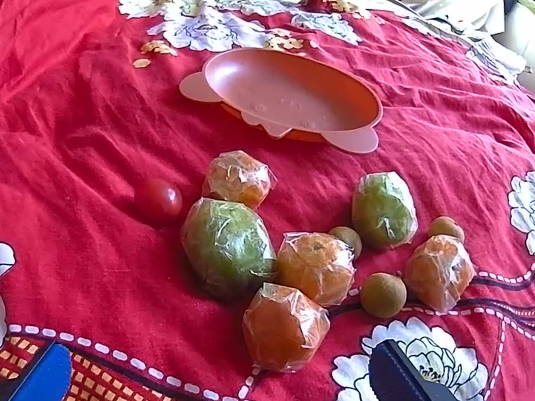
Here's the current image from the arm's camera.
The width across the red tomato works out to 30 mm.
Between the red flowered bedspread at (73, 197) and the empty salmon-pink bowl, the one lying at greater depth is the empty salmon-pink bowl.
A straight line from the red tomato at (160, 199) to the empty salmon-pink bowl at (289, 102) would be 175 mm long.
